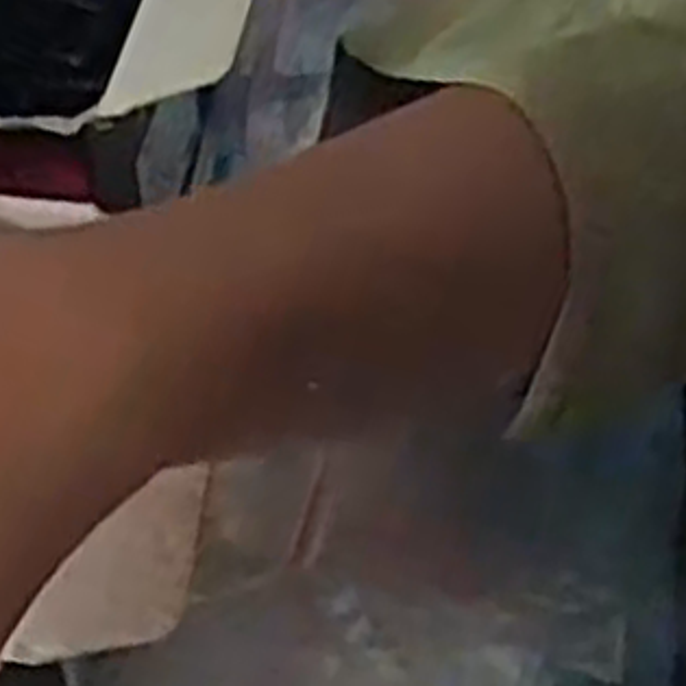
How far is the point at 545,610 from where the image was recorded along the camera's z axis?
314 millimetres

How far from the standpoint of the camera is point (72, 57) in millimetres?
315

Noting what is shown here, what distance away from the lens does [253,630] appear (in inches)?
11.53

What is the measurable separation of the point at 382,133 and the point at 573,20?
5.9cm

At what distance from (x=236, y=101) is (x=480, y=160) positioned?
0.471 ft

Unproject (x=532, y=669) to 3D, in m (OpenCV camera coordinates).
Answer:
(0.036, 0.062, 0.307)

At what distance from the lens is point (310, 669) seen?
0.958 feet

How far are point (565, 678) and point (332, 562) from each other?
0.05 m

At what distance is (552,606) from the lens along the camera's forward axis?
1.033 ft

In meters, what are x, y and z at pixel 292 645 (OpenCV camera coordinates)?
(-0.010, 0.057, 0.295)

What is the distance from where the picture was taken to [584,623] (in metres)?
0.31

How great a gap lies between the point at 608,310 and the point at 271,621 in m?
0.09

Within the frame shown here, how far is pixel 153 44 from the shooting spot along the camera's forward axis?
29.8 cm

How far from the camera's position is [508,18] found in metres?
0.31

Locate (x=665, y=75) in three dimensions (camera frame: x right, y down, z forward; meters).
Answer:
(0.057, -0.048, 0.278)

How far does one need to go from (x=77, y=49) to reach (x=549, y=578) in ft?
0.48

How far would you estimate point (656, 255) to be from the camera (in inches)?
11.26
